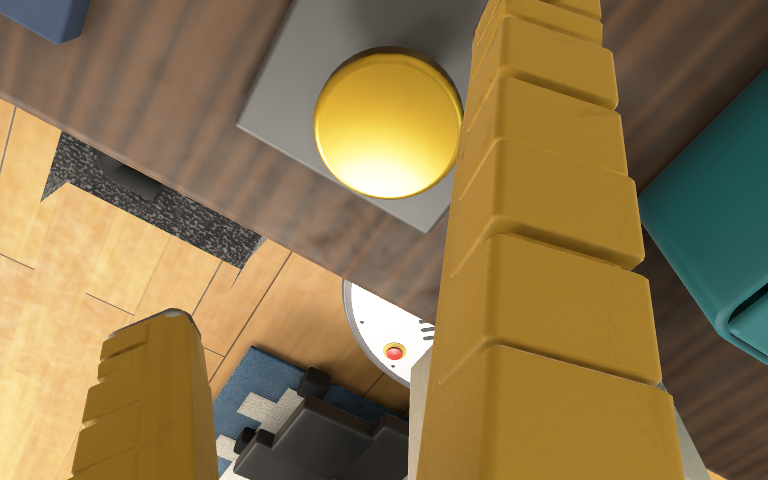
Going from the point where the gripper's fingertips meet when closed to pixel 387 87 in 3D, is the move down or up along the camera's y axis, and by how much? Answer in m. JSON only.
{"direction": "up", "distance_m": 0.078}

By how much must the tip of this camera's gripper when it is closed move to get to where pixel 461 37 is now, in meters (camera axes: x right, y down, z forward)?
(0.034, -0.120, 0.145)

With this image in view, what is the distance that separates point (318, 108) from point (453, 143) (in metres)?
0.063

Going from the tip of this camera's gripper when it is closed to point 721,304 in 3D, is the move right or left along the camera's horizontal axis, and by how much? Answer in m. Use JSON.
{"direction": "right", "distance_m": 0.150}

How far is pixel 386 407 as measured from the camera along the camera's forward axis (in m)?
1.546

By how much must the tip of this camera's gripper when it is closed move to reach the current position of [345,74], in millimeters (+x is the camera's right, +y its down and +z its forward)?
(-23, -84, 91)

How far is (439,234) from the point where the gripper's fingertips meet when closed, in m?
0.237

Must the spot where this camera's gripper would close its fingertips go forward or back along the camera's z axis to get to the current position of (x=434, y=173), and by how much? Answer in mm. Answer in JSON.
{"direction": "forward", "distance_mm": 113}

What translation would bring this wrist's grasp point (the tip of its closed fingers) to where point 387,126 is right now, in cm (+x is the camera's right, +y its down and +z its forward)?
(-0.5, -6.4, 10.2)

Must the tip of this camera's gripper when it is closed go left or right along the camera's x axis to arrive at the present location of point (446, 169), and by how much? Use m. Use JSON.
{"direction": "right", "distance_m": 0.023}

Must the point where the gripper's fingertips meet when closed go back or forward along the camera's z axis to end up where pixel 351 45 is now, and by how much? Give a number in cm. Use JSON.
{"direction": "forward", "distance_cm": 15.0}

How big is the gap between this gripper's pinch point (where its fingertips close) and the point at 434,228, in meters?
0.235

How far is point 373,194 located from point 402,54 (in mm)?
66

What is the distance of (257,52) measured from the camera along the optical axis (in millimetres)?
317

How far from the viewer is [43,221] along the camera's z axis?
1.279 meters

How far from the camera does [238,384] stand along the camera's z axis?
1.506 metres

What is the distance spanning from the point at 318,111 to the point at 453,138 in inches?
2.43

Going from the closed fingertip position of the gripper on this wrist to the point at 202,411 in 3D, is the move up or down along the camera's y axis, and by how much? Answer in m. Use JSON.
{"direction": "down", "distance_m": 0.025}

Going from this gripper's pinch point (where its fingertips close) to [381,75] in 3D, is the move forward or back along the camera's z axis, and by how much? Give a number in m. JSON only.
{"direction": "forward", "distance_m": 0.090}

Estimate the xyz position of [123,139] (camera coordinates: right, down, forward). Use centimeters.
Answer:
(-16.9, -6.5, 35.1)
